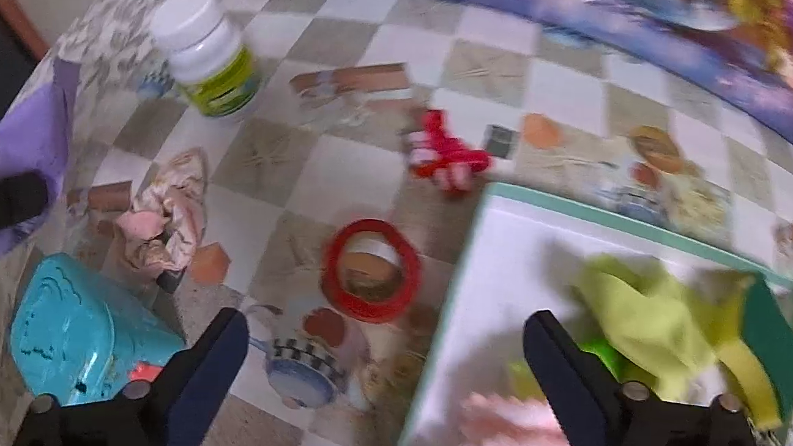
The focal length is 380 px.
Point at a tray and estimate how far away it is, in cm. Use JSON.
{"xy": [530, 243], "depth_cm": 21.3}
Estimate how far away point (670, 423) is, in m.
0.050
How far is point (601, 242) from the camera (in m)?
0.206
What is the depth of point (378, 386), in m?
0.192
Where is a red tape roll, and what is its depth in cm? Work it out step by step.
Position in the image: (353, 306)
Endpoints: (330, 243), (412, 299)
Size in pixels = sqrt((412 - 330)**2 + (299 - 243)**2) = 99 px
Real size ~ 5.6 cm
Depth = focal length * real size / size in pixels = 380 * 5.6 / 99 = 21.5 cm
